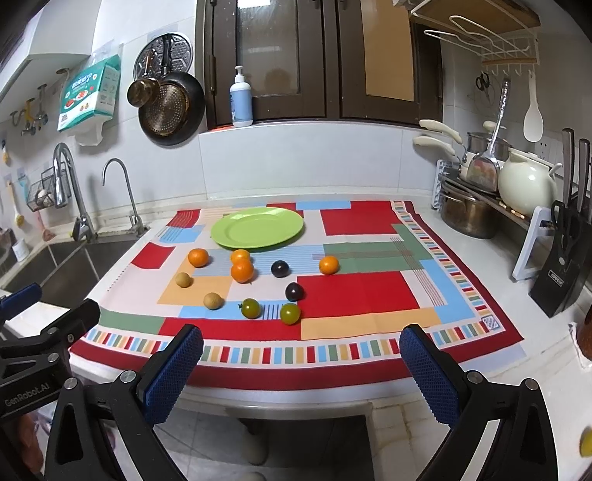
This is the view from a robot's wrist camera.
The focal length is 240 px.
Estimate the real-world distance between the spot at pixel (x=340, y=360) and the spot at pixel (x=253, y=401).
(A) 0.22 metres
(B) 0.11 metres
(B)
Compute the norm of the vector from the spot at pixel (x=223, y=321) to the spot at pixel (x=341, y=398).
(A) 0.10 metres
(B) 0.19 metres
(B)
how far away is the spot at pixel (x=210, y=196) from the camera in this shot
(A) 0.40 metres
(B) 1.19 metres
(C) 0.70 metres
(C)
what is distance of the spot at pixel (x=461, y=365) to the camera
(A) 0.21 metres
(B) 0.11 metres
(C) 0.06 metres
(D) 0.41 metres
(A)
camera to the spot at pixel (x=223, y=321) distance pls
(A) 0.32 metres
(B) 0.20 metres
(A)
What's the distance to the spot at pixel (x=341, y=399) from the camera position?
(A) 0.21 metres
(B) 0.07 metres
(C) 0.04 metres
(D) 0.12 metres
(A)
